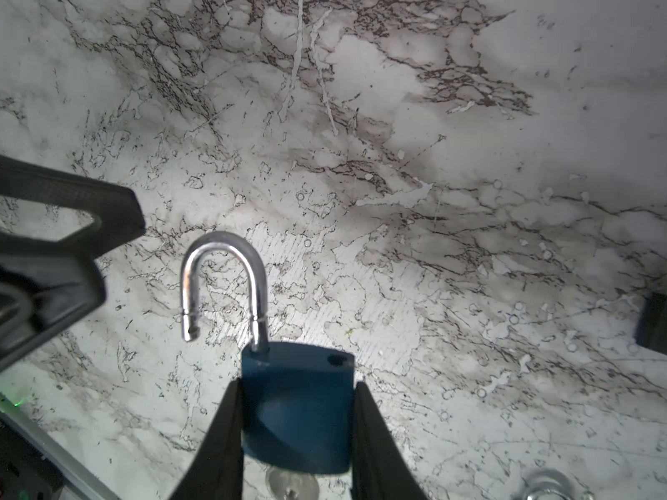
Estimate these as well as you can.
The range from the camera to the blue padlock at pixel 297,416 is 3 inches.
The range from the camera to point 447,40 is 7 inches.
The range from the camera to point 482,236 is 7 inches.
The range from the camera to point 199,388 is 8 inches.
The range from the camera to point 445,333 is 7 inches.
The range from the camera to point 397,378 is 8 inches.
